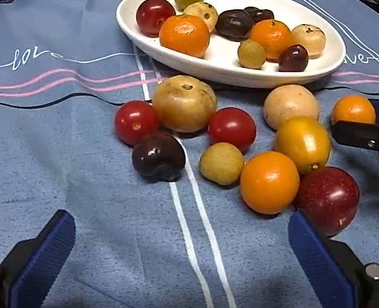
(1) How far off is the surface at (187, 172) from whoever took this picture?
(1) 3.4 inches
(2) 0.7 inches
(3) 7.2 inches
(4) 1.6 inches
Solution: 3
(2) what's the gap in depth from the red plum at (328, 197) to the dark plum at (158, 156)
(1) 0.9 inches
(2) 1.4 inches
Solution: 1
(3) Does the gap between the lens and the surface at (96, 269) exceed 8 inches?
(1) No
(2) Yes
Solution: 1
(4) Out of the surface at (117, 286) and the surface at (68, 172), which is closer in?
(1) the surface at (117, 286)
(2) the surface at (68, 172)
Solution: 1
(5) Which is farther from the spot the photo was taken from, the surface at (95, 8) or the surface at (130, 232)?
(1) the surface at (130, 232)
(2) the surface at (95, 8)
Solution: 2
